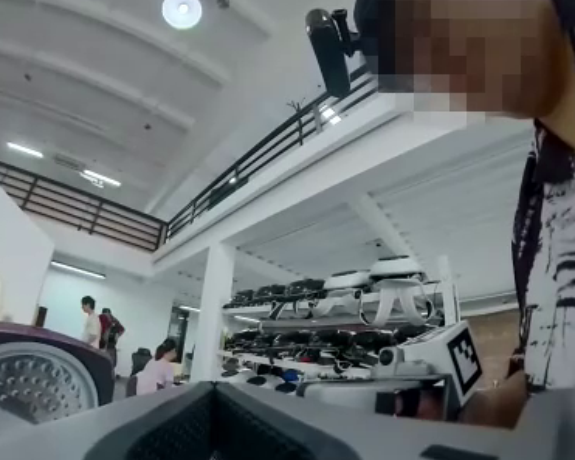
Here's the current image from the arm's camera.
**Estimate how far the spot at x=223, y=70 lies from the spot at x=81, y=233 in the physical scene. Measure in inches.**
174.4

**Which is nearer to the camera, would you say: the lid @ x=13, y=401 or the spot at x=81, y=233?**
lid @ x=13, y=401

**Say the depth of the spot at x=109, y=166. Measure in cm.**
600.0

